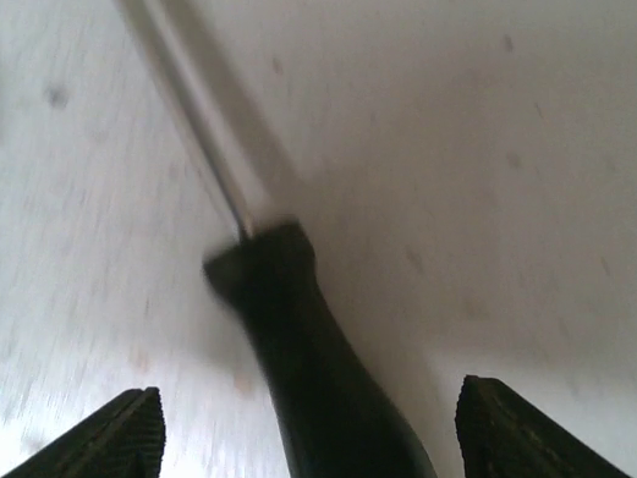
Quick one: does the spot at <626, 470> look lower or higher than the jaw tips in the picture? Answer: lower
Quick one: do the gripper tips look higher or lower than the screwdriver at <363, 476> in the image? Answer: higher
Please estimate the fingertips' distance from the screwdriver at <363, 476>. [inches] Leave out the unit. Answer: 0.7
